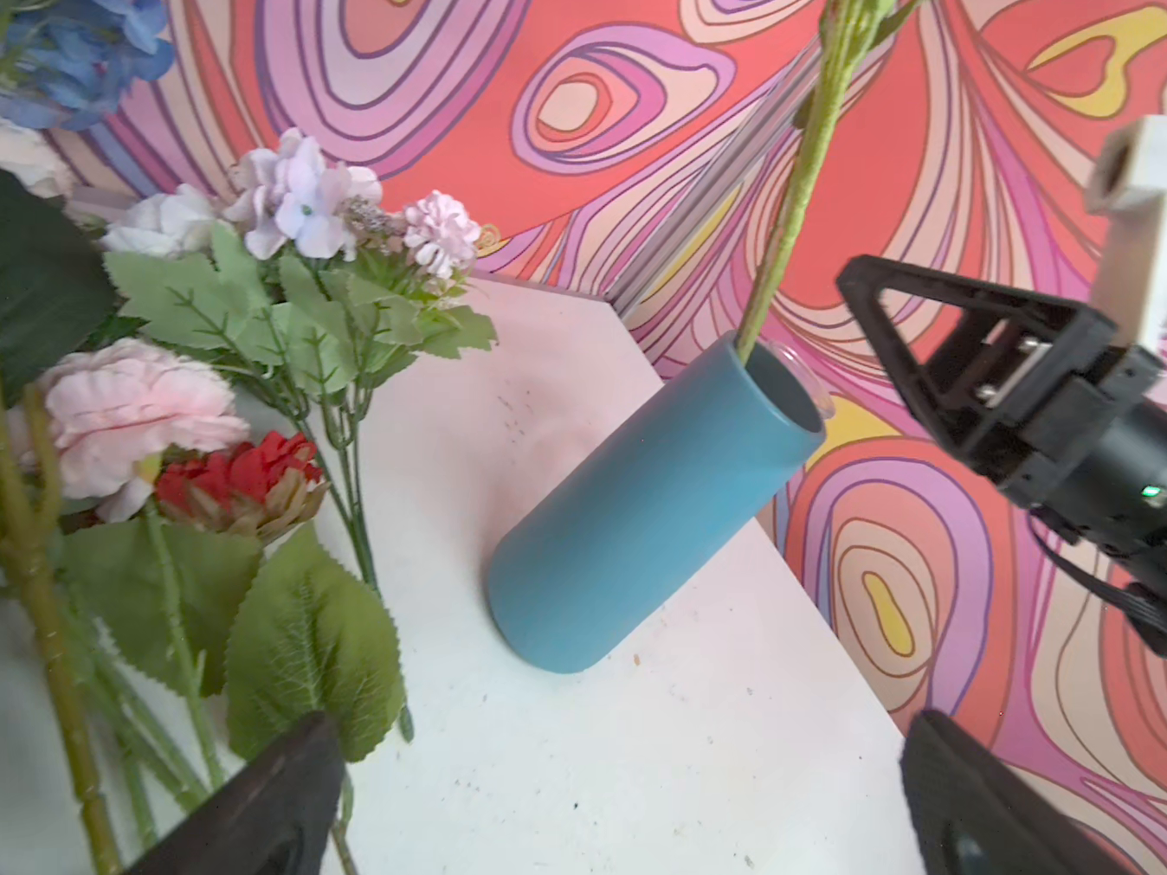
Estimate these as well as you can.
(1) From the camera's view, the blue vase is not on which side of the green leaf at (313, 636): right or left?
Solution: left
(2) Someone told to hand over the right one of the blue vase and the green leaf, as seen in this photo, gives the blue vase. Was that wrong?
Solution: no
